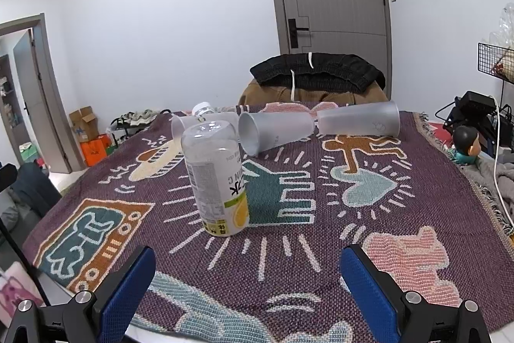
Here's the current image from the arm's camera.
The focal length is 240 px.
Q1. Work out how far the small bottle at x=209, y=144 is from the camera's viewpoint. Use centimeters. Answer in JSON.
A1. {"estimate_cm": 23.4}

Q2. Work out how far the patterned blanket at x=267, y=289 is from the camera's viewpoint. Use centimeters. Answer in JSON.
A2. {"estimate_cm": 21.6}

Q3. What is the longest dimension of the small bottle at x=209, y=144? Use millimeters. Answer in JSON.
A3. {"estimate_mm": 135}

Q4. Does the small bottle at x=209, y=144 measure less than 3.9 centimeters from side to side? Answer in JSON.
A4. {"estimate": false}

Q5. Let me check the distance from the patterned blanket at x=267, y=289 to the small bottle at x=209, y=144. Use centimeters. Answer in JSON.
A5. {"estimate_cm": 15.5}

